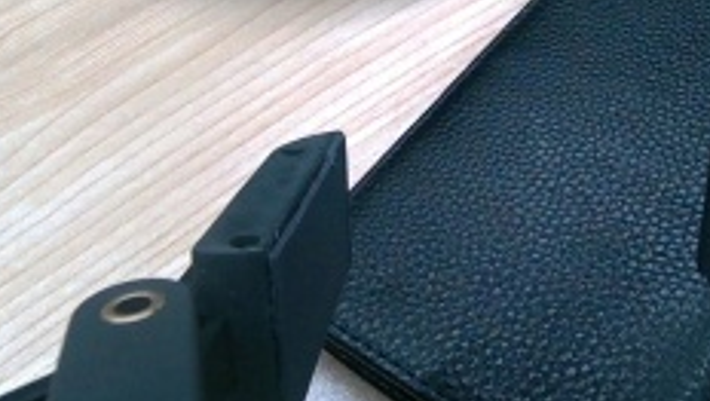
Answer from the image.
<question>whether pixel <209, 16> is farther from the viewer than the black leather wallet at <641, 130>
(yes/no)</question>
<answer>yes</answer>
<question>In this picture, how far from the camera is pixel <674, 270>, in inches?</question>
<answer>The depth is 5.1 inches.</answer>
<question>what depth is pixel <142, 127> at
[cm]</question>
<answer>About 20.5 centimeters.</answer>
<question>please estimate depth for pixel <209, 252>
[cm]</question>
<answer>Maybe 7.3 centimeters.</answer>
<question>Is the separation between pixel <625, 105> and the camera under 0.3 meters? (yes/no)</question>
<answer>yes</answer>
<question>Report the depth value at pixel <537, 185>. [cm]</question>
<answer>14.8 centimeters or so.</answer>
